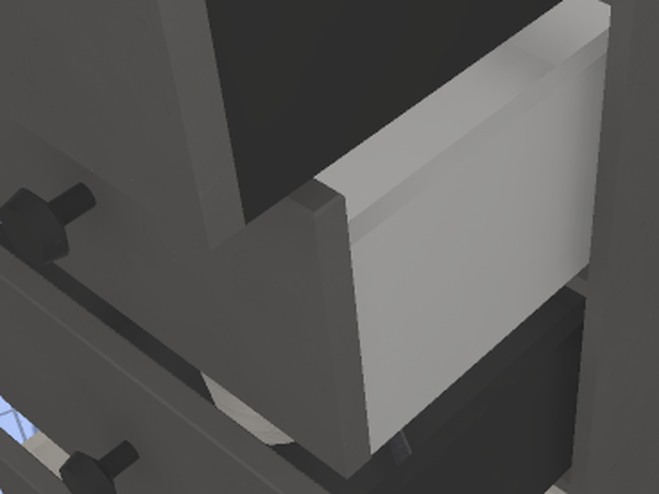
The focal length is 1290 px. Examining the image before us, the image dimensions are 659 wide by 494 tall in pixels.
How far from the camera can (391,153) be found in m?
0.555

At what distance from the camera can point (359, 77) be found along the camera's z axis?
1.120 feet

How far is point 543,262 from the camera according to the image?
1.545 feet

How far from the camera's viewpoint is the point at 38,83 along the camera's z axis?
1.132ft

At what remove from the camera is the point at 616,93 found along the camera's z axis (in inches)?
16.81
